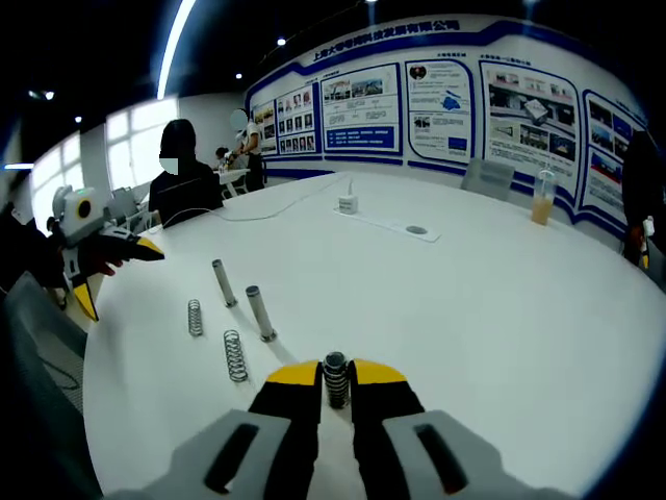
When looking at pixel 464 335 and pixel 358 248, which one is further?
pixel 358 248

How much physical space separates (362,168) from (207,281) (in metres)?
2.56

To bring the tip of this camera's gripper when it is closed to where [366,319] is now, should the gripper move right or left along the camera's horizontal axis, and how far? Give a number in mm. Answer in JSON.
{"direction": "right", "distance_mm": 26}

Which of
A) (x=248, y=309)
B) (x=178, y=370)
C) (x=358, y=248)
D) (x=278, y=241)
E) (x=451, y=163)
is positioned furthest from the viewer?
(x=451, y=163)

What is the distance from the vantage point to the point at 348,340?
19.1 cm

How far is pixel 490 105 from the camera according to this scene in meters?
1.19

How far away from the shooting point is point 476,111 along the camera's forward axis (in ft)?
4.32

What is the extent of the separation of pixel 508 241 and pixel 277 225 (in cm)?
50.4

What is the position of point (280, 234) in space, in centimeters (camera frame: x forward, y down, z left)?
(41.1, -4.3, 10.9)

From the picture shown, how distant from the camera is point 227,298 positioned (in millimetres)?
229

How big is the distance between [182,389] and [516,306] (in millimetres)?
371

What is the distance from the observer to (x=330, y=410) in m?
0.13

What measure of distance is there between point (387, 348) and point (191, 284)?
0.28 metres

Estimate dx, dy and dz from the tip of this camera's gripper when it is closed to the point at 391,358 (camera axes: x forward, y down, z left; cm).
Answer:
(4.4, 2.5, -4.3)

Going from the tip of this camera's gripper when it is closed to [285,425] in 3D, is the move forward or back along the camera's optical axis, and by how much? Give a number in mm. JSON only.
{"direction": "back", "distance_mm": 76}

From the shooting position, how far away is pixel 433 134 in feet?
5.67

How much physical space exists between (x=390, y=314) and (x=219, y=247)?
334mm

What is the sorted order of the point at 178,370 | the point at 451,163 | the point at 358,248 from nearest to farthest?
the point at 178,370
the point at 358,248
the point at 451,163

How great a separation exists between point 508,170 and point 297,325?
1.62 m

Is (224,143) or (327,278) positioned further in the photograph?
(224,143)

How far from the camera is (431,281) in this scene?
10.28 inches

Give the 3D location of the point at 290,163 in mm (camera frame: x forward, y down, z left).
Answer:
(3451, -1612, 787)

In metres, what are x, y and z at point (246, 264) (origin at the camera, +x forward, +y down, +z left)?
(0.320, 0.011, 0.141)

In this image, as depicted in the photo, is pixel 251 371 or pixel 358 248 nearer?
pixel 251 371

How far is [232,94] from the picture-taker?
11.312ft

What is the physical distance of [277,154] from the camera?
3.63 meters

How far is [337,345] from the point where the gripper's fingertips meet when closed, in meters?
0.06
